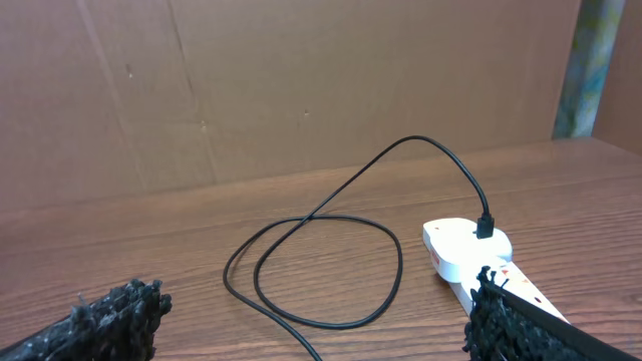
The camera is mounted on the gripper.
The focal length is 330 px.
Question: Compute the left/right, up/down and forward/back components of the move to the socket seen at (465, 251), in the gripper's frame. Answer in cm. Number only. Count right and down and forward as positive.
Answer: [+13.4, +11.2, +17.1]

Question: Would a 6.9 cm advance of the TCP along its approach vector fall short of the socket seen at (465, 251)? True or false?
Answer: True.

